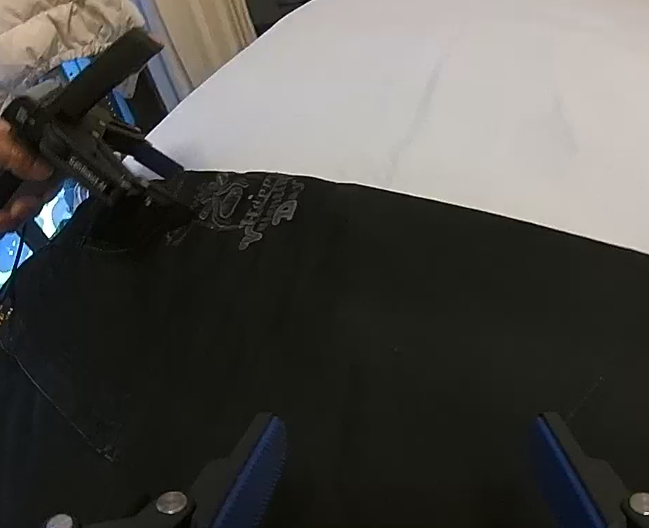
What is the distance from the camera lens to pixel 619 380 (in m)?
0.144

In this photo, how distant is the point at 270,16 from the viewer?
1.396 m

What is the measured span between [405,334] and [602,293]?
0.101m

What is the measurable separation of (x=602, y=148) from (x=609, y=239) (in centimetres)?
10.8

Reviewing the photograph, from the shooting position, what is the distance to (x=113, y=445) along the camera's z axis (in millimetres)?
191

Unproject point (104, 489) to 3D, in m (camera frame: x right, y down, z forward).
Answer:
(-0.119, 0.108, 0.173)

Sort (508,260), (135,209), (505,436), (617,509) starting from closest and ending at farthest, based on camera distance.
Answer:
(617,509) → (505,436) → (508,260) → (135,209)

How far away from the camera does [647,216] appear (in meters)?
0.232

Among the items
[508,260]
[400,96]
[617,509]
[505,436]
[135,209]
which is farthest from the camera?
[400,96]

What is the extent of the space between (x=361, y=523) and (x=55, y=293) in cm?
26.7

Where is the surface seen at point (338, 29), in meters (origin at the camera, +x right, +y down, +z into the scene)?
(0.005, -0.369, 0.594)

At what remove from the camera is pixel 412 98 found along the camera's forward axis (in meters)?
0.392

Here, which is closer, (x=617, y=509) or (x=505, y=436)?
(x=617, y=509)

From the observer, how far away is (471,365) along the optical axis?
0.172 metres

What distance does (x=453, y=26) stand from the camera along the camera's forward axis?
51.8cm

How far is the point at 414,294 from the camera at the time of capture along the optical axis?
0.204 meters

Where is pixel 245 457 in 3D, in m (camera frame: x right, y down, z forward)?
(-0.021, 0.045, 0.093)

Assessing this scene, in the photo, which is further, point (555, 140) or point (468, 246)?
point (555, 140)

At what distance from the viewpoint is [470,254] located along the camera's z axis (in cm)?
21.0

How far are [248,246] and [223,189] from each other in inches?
2.54

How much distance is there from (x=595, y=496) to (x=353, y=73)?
485 millimetres

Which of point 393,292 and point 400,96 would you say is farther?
point 400,96

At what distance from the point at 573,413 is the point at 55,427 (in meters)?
0.278
